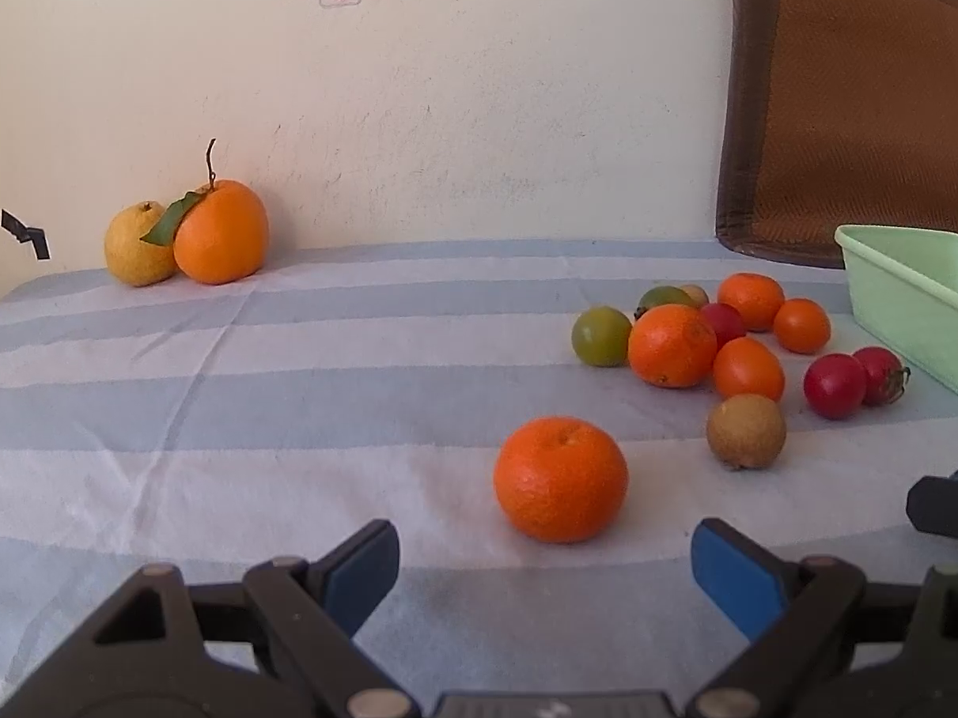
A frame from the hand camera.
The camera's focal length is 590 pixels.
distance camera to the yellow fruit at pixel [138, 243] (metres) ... 0.36
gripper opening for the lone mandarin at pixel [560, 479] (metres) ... 0.04
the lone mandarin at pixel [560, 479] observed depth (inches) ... 7
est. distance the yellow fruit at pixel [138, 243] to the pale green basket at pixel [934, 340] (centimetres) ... 54
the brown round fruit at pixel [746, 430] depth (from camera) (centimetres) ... 20
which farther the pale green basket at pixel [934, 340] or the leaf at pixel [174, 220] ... leaf
